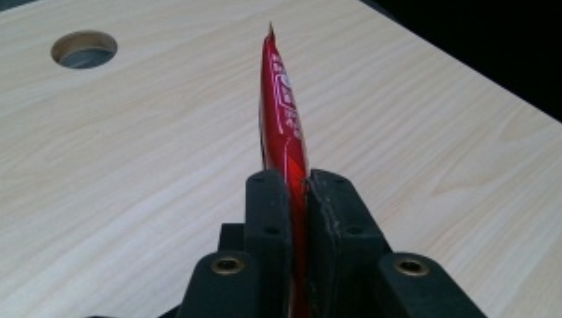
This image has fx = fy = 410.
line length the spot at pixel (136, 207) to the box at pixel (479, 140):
Not found
